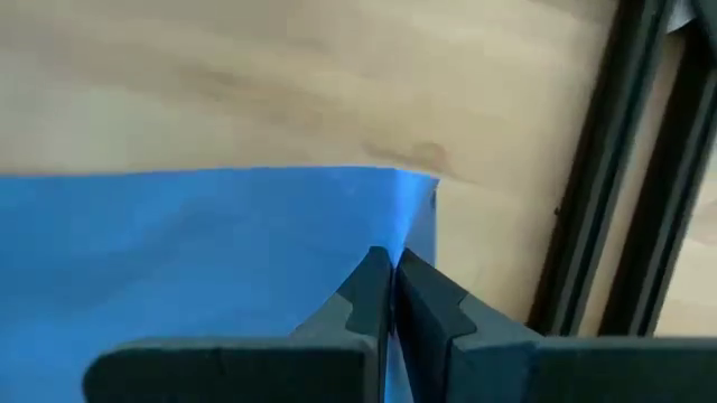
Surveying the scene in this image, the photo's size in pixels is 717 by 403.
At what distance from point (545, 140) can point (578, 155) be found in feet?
0.088

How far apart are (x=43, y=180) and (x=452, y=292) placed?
218mm

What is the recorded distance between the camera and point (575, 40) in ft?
0.750

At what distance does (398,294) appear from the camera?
0.089 metres

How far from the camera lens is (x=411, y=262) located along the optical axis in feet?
0.301

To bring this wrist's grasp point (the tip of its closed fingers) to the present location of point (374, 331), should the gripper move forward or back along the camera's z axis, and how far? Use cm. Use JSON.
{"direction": "back", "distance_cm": 5.0}

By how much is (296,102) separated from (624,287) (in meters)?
0.250

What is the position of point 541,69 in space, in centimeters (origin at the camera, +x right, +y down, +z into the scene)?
(11.5, -8.4, 22.7)

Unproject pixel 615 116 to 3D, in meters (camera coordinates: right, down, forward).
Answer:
(0.162, -0.055, 0.228)

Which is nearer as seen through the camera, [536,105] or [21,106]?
[21,106]

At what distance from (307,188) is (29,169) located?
14.3cm

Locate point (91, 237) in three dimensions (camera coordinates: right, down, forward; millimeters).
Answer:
(-144, 19, 194)

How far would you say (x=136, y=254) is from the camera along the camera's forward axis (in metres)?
0.198

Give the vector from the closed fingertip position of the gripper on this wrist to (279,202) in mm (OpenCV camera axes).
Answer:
(-56, -19, 98)

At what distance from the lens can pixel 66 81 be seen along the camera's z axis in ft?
0.607

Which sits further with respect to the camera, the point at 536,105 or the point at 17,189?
the point at 536,105

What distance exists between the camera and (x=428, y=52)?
0.706 ft

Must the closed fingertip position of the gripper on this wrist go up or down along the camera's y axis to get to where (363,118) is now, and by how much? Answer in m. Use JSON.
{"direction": "up", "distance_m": 0.068}

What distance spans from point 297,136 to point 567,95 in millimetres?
174

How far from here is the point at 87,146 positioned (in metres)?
0.190

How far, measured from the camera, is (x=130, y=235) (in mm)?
197

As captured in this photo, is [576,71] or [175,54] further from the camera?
[576,71]

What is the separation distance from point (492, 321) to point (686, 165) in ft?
0.874

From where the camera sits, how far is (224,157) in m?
0.201

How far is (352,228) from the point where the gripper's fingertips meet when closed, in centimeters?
10.4
